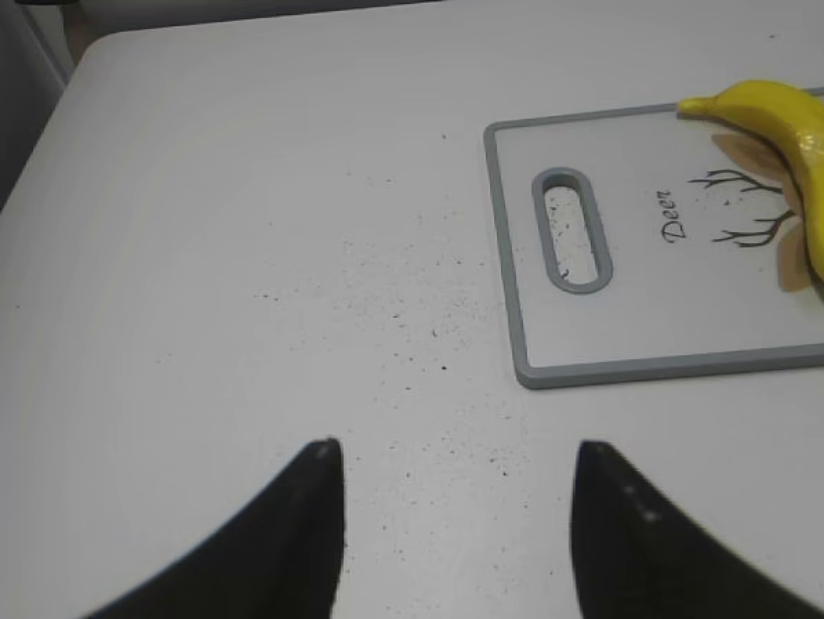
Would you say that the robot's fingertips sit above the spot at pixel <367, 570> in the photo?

yes

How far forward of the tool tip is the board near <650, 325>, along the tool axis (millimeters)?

approximately 258 millimeters

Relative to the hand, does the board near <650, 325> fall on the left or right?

right

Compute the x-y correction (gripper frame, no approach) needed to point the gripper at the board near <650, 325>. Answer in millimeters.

right 112 millimeters, then down 69 millimeters

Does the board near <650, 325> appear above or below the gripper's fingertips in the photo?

above

